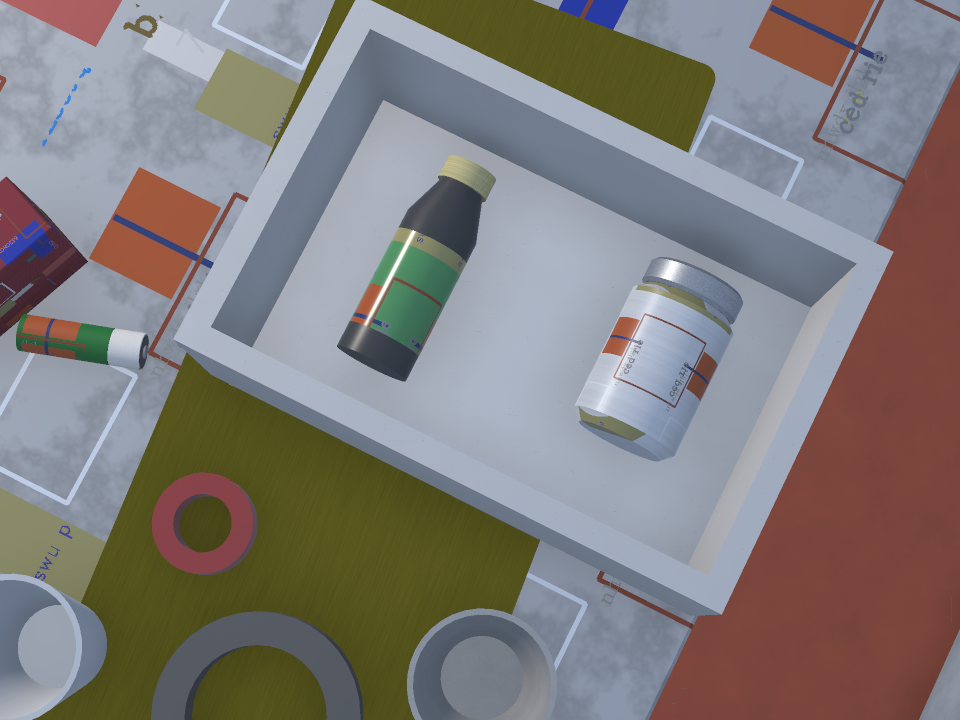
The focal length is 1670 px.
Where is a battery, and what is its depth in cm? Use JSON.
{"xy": [82, 342], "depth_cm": 92.9}
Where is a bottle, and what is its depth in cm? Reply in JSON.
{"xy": [418, 271], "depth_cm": 90.9}
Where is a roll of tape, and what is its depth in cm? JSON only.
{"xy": [175, 508], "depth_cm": 91.5}
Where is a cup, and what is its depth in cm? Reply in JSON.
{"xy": [44, 646], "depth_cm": 91.9}
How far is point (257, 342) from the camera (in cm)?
94.6
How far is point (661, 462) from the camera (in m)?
0.935
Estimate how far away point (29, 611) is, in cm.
91.2
